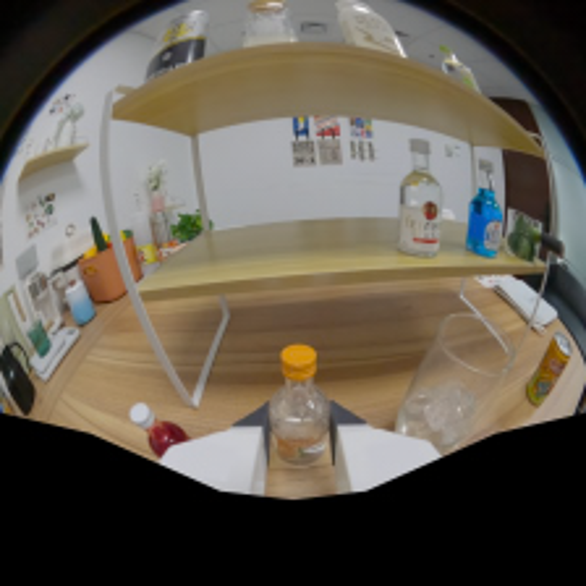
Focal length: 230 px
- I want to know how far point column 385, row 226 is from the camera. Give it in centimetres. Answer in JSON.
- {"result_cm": 26.6}
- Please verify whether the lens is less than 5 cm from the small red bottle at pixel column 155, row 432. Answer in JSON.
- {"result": false}
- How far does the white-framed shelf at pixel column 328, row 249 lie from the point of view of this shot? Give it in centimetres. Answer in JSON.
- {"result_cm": 19.2}
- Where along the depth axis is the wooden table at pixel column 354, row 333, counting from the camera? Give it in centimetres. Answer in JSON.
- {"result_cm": 33.3}
